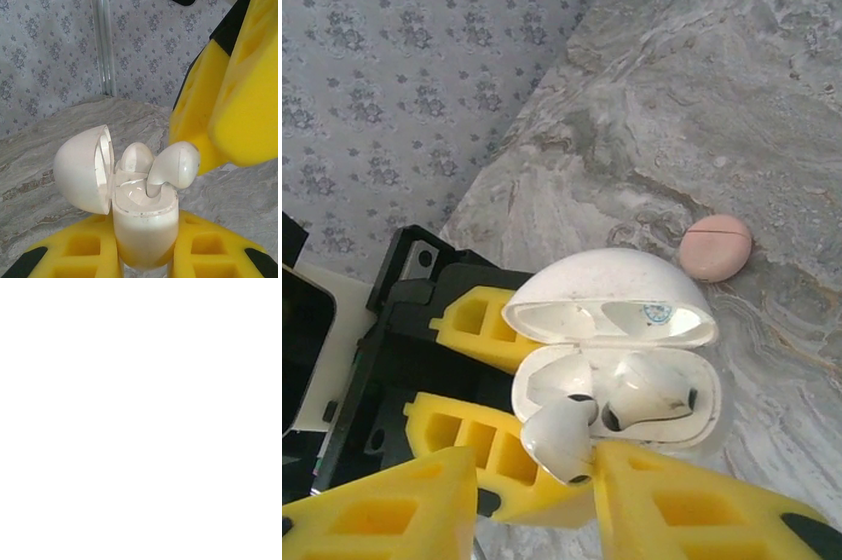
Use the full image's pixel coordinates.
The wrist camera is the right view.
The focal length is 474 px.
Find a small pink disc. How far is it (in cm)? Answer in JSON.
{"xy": [716, 247], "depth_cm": 32.1}
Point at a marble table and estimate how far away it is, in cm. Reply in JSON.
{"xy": [819, 142], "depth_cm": 32.2}
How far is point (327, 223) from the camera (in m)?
0.65
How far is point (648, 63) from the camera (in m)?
0.50
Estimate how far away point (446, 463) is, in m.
0.08
